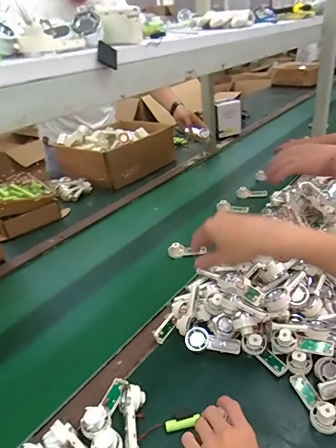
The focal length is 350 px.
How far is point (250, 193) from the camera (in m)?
1.08
